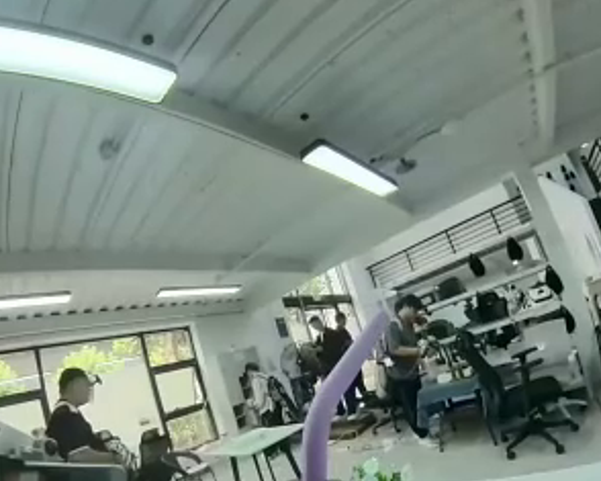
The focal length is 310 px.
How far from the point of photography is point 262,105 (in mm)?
2093

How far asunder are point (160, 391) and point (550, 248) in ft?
18.77

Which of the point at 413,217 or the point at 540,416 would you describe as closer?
the point at 540,416

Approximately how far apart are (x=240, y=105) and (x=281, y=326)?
4.28 m

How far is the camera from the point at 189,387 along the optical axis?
15.128 feet

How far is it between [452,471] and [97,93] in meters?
3.38

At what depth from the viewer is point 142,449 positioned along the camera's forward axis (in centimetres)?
322.3

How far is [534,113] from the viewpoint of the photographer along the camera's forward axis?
8.971ft

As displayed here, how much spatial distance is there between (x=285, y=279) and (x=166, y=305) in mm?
2108

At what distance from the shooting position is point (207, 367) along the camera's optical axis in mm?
4678

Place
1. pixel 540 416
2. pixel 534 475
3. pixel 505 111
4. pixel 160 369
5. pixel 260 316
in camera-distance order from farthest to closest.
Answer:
1. pixel 260 316
2. pixel 160 369
3. pixel 505 111
4. pixel 540 416
5. pixel 534 475

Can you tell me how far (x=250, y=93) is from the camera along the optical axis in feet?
6.46

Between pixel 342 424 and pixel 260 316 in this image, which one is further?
pixel 260 316

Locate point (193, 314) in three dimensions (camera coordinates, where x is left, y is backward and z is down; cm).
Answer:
(188.4, -519.5, 120.7)

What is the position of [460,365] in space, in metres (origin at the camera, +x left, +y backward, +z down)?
(-1.444, -2.399, 1.047)

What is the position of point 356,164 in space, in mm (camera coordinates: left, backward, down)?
(-407, -2358, -569)

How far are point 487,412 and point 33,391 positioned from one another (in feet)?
18.96

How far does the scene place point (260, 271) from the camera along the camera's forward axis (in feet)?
14.53

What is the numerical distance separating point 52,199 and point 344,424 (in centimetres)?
423.6

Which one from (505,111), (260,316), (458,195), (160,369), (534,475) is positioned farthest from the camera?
(260,316)

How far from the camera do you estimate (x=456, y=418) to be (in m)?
2.86

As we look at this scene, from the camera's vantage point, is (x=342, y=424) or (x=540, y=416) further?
(x=342, y=424)

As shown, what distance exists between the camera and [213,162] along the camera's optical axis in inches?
96.83
